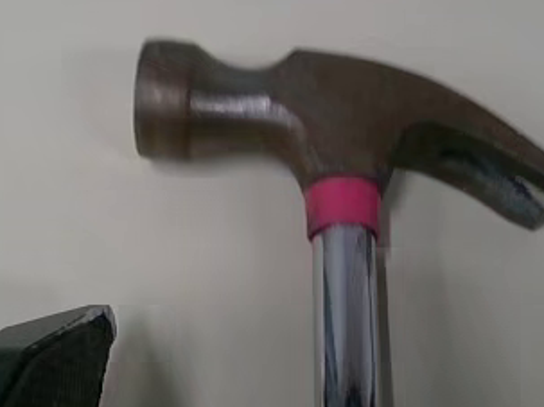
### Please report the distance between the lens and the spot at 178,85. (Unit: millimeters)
Around 117mm.

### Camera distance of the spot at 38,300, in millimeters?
About 112mm.

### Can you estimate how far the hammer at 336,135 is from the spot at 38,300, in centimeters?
Best guess: 5.3cm.

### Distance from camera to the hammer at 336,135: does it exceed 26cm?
No.

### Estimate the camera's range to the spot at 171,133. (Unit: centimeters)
Its depth is about 11.8cm.

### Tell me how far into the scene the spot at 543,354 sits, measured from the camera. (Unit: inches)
Depth: 4.4in.

